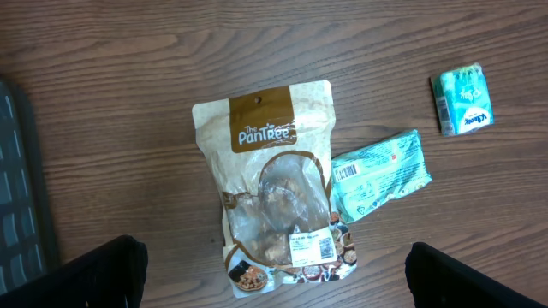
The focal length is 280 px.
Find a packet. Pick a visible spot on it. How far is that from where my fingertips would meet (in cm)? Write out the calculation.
Where the fingertips would meet: pixel (272, 253), depth ≈ 9.5 cm
Packet: pixel (263, 129), depth ≈ 29.0 cm
Ahead = object depth − fingertip depth = 29.0 − 9.5 = 19.5 cm
Right of the fingertips ≈ -1.2 cm
Down from the fingertips ≈ -6.0 cm
Distance = √(ahead² + right² + down²) = √(19.5² + (-1.2)² + (-6.0)²) = 20.4 cm
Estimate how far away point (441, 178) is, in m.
0.35
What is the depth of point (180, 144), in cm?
31.6
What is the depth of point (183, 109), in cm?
31.4
